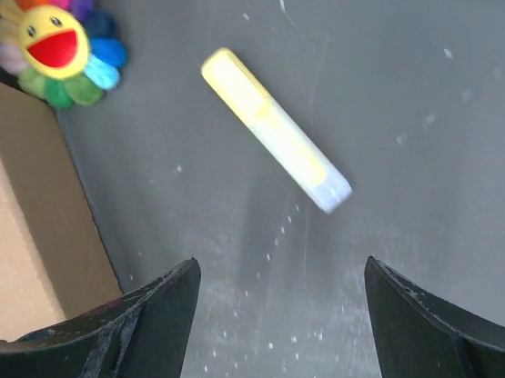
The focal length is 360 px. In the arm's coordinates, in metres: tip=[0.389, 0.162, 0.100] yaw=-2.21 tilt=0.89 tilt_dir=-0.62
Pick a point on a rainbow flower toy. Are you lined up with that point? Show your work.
Rainbow flower toy: at (64, 52)
Where the gripper would land if it went straight down: (286, 253)
Gap right in the picture ≈ -0.130 m
Gap up in the picture ≈ 0.119 m
Picture right, in the arm's axes = (cos(yaw), sin(yaw)) = (cos(-2.21), sin(-2.21)) = (-0.597, -0.803)
Picture up, in the arm's axes = (-sin(yaw), cos(yaw)) = (0.803, -0.597)
Move = gap right · picture right + gap up · picture up = -0.130 · (-0.597, -0.803) + 0.119 · (0.803, -0.597) = (0.173, 0.033) m
Target = tip + move = (0.389, 0.162) + (0.173, 0.033) = (0.562, 0.195) m
Distance to move = √(0.173² + 0.033²) = 0.176 m
Lined up (within 0.02 m)? 0.176 ≥ 0.02, so no
